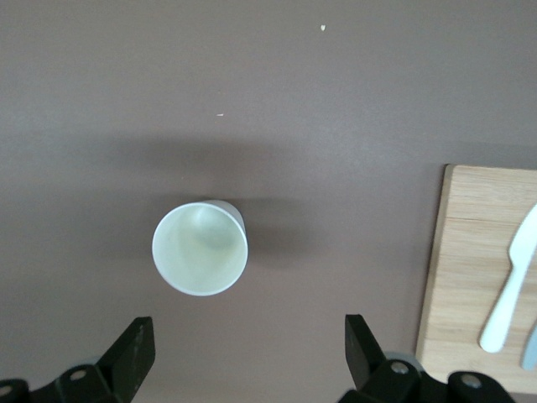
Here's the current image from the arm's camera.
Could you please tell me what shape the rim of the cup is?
Round
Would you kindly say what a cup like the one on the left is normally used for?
It is normally used for holding drinks.
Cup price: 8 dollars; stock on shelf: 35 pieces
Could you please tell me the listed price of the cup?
8 dollars
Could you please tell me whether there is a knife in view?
Yes, there is a knife in view.
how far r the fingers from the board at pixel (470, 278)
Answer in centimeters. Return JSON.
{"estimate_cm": 27.0}
